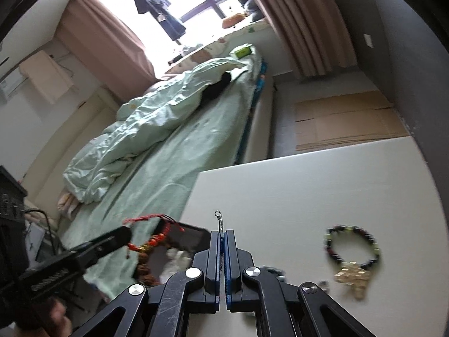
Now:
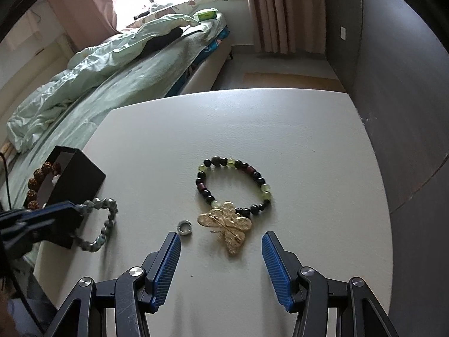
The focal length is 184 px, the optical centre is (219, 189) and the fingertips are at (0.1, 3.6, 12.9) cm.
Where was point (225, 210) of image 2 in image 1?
[353, 268]
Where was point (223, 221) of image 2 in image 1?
[352, 276]
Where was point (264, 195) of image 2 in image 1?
[375, 251]
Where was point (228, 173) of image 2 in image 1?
[346, 237]
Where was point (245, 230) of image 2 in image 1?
[367, 279]
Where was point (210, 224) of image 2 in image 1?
[344, 280]
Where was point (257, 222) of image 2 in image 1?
[372, 272]
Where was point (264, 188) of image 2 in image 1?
[374, 246]
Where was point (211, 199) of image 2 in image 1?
[340, 260]
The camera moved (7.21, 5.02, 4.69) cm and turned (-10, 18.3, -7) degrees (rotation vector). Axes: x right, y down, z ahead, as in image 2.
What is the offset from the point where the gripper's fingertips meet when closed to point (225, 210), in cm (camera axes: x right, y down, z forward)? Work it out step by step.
Same point in image 1: (353, 268)
Lens distortion: too large to triangulate
Depth by eye ~ 14.0 cm
Right of the camera = (x - centre x) * depth / focal length = (225 - 219) * 14.0 / 184 = 0.5 cm
Down from the camera = (y - centre y) * depth / focal length = (210 - 189) * 14.0 / 184 = 1.6 cm
From the fingertips = (right, down, depth) - fingertips = (0.5, 1.6, 14.0) - (0.1, 3.6, 12.9) = (0.4, -2.0, 1.1) cm
Is that point where the fingertips would close? no
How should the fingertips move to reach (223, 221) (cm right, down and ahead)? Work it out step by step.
Same point in image 1: (352, 276)
Lens distortion: too large to triangulate
Depth by eye ~ 13.7 cm
Right of the camera = (x - centre x) * depth / focal length = (223 - 219) * 13.7 / 184 = 0.3 cm
Down from the camera = (y - centre y) * depth / focal length = (221 - 189) * 13.7 / 184 = 2.4 cm
From the fingertips = (right, down, depth) - fingertips = (0.3, 2.4, 13.7) - (0.1, 3.6, 12.9) = (0.2, -1.2, 0.8) cm
Is that point where the fingertips would close? maybe
